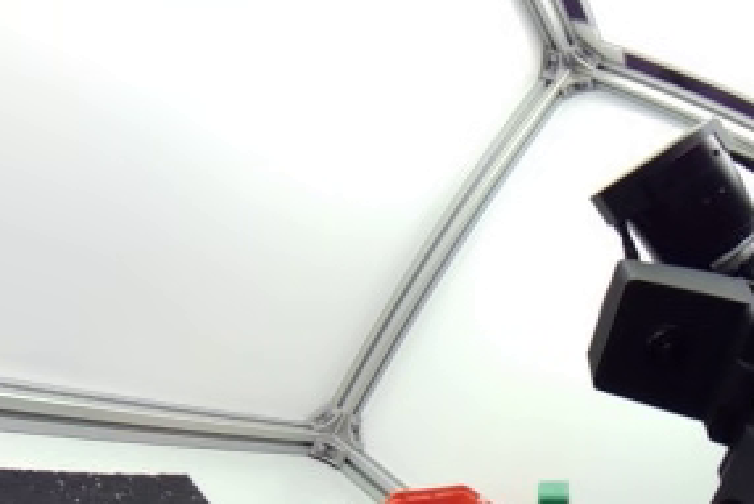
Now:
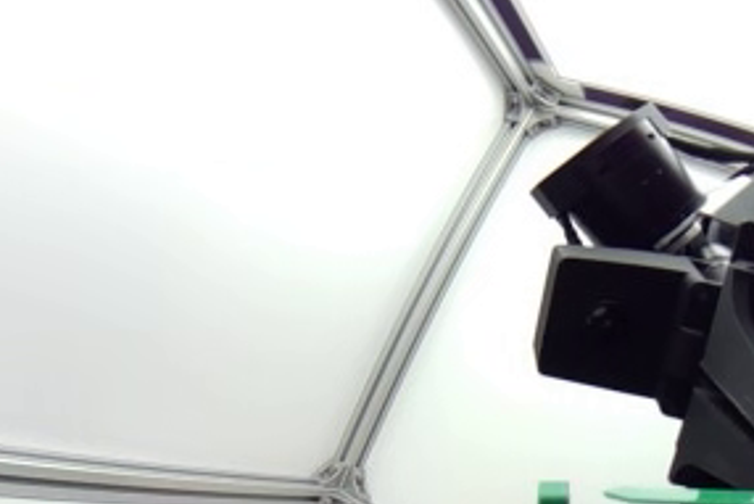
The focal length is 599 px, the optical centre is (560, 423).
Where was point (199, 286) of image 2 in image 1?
[211, 222]
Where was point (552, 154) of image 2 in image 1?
[587, 121]
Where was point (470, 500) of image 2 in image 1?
[466, 460]
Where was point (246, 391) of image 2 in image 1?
[249, 332]
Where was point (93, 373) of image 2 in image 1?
[94, 305]
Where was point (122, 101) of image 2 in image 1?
[149, 25]
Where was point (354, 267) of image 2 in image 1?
[371, 213]
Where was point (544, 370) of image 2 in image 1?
[599, 385]
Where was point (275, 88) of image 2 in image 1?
[310, 24]
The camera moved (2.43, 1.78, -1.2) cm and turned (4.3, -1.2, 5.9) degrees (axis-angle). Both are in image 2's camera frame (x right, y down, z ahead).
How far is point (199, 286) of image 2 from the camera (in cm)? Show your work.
In image 1: (211, 222)
Lens distortion: too large to triangulate
Estimated depth ≈ 57.9 cm
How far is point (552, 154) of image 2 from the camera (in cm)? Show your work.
In image 1: (587, 121)
Lens distortion: too large to triangulate
Estimated depth ≈ 92.5 cm
